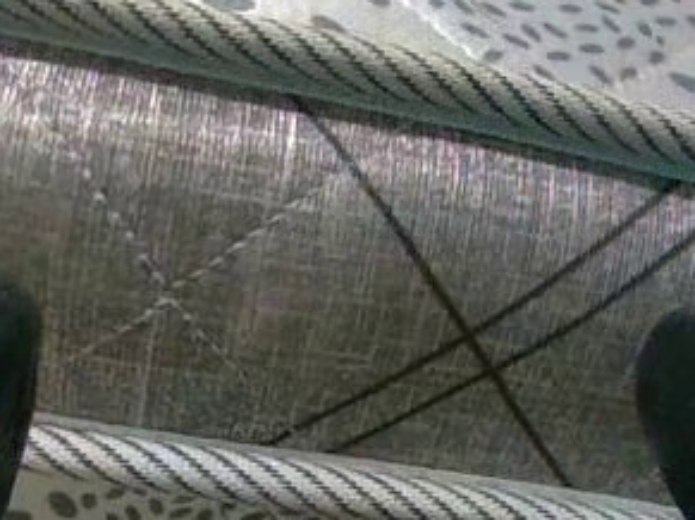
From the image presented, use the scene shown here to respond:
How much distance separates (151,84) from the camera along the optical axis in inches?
6.05

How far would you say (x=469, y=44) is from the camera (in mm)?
178

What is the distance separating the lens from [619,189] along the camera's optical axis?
165mm

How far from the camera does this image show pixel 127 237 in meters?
0.153

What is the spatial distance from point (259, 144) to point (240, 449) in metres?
0.055

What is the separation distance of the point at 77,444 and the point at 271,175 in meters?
0.058

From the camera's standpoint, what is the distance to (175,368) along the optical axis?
0.162m

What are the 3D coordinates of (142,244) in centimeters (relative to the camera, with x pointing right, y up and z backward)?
(-3.3, 0.2, -15.4)

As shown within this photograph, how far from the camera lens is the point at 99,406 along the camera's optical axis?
0.165 metres

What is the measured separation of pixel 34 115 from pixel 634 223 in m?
0.099

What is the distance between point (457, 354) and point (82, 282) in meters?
0.064

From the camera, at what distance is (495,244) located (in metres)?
0.162

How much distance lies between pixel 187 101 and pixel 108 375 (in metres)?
0.048

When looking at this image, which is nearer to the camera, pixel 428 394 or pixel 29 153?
pixel 29 153

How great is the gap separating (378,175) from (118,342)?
0.167 feet

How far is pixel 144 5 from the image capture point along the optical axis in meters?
0.154

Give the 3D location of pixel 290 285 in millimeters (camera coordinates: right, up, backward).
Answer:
(-10, -4, -158)

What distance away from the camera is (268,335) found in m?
0.161

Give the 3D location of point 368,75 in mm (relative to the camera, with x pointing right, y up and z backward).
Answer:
(3, 30, -159)
